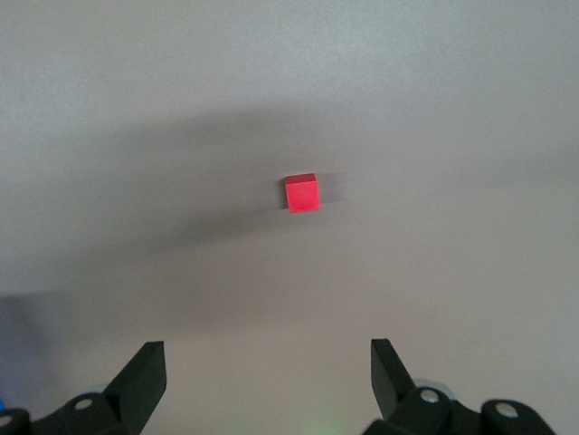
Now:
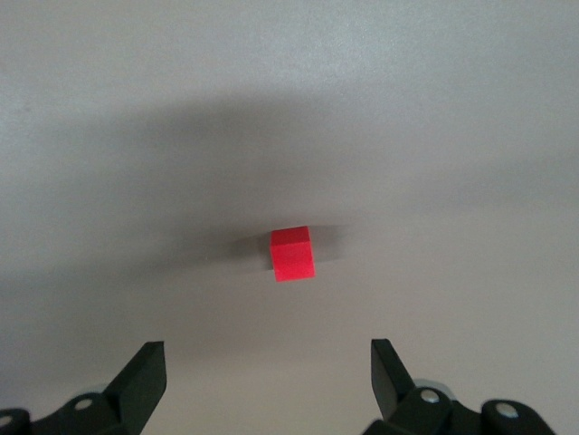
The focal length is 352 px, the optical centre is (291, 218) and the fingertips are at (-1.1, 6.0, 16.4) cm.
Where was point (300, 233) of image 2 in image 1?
[308, 177]
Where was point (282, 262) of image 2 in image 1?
[295, 197]
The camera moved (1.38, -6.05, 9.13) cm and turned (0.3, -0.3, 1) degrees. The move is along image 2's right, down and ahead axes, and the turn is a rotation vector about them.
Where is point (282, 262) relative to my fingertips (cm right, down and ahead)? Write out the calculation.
Match in image 1: (295, 197)
Lens distortion: small
Corrected for the turn = (295, 197) rotated by (-0.3, 0.3, -1) degrees = (296, 199)
Parallax in y = 199 − 262 = -63 px
Pixels from centre = 199 − 218 = -19 px
Depth = (focal length × move down − pixels from centre × move ahead) / parallax = (352 × (-6.05) − (-19) × 9.13) / (-63) = (-2129.6 − (-173.47)) / (-63) = -1956.13 / (-63) = 31.0 cm
Right of the camera = (x − centre x) × depth / focal length = (282 − 291) × 31.0 / 352 = -0.8 cm
Down from the camera = (y − centre y) × depth / focal length = (262 − 218) × 31.0 / 352 = 3.9 cm
From the fingertips = (right, down, depth) − fingertips = (-0.8, 3.9, 31.0) − (-1.1, 6.0, 16.4) = (0.3, -2.1, 14.6) cm
Between the fingers? no
